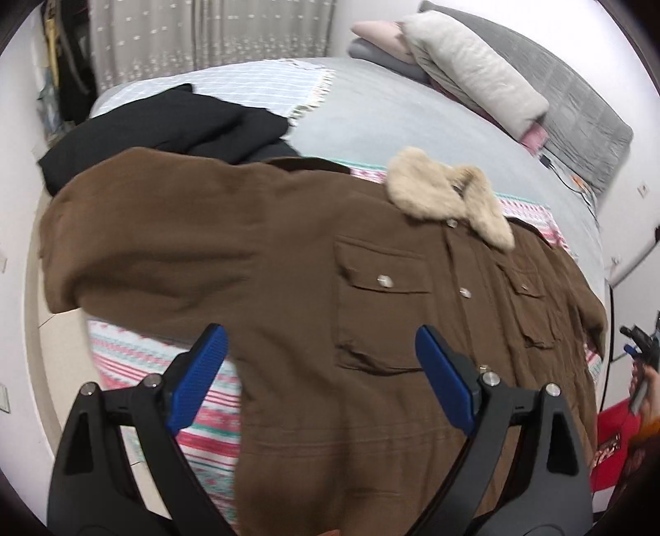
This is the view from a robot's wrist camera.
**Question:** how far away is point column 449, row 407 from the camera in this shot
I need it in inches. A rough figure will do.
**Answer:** 3 in

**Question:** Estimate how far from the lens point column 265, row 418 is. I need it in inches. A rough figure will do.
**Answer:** 8 in

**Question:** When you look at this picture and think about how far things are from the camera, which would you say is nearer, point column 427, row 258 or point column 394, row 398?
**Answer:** Point column 394, row 398

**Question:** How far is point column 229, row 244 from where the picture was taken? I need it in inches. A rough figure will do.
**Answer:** 10 in

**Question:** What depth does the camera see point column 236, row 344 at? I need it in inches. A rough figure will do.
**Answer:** 9 in

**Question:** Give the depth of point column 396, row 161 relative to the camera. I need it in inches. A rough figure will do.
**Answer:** 15 in

